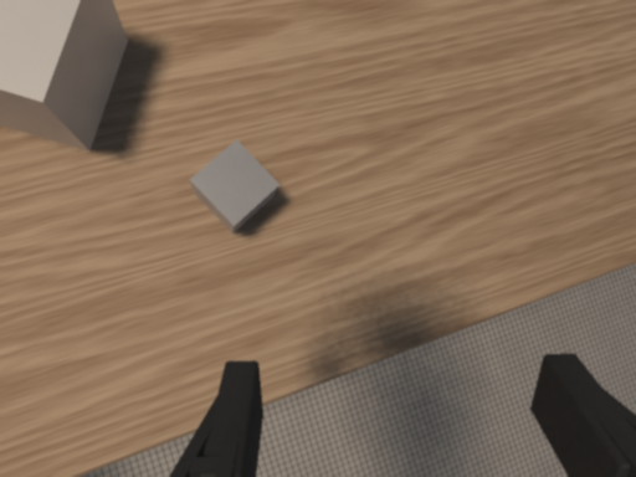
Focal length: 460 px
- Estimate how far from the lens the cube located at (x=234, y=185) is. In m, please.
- Roughly 0.211 metres.
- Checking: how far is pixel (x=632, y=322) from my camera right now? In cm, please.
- Close to 99.8 centimetres.
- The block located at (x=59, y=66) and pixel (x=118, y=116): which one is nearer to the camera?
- The block located at (x=59, y=66) is the nearer one.
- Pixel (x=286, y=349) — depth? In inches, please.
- 9.3 inches or so.
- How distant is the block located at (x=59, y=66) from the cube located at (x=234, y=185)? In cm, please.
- That's roughly 8.1 centimetres.
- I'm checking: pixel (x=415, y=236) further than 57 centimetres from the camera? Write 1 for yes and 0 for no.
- 0
